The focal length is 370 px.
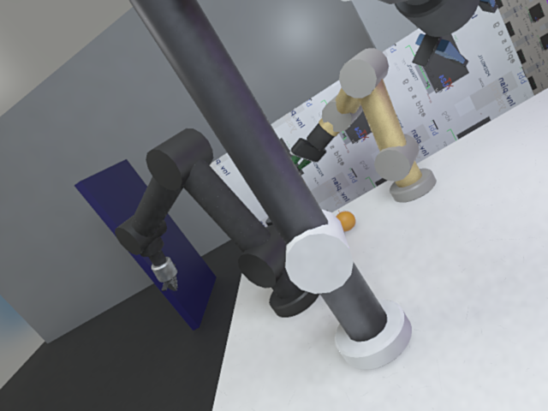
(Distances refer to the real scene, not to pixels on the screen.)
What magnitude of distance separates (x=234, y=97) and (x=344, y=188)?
3.556 feet

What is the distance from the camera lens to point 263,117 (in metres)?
0.51

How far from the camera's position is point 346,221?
1.03 m

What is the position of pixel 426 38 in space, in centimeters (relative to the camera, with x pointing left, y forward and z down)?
(-17.0, 41.6, -18.5)

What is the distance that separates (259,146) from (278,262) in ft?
1.21

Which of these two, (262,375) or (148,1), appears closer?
(148,1)

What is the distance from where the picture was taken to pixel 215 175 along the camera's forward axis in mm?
820

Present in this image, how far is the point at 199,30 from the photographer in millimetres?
464

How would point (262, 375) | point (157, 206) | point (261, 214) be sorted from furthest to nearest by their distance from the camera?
point (261, 214)
point (157, 206)
point (262, 375)

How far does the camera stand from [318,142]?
1.13 metres

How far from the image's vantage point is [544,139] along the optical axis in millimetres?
873

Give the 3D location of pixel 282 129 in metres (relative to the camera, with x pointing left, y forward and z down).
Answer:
(-0.031, 1.445, -0.293)

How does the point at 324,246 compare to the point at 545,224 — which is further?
the point at 545,224

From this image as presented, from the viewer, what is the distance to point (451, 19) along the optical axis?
37.0 centimetres

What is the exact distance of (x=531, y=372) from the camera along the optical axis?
44.4 cm

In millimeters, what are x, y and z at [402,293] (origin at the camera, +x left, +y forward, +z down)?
(-239, 697, 164)

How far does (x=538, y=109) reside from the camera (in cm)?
102.8

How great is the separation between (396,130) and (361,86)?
147 millimetres

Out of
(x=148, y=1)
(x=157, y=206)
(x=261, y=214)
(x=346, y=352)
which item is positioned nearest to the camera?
(x=148, y=1)

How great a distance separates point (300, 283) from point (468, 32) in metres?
1.25

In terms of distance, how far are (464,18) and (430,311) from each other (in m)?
0.44

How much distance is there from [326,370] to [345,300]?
0.504ft

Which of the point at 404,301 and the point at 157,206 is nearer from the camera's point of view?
the point at 404,301
